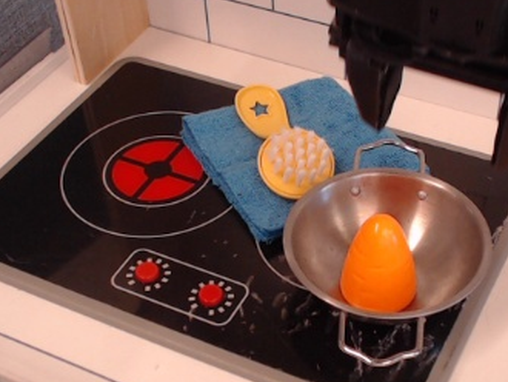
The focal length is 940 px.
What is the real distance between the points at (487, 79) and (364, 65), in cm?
4.7
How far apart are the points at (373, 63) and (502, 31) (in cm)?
4.9
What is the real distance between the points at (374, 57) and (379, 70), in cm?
0.5
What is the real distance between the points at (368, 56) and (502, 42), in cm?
5.0
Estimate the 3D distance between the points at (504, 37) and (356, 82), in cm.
6.2
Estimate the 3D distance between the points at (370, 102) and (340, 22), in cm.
3.6
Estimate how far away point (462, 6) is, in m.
0.31
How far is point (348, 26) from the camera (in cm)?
35.9
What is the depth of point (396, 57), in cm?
36.0
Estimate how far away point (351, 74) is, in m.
0.36
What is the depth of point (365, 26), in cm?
35.3
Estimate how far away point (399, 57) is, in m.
0.36
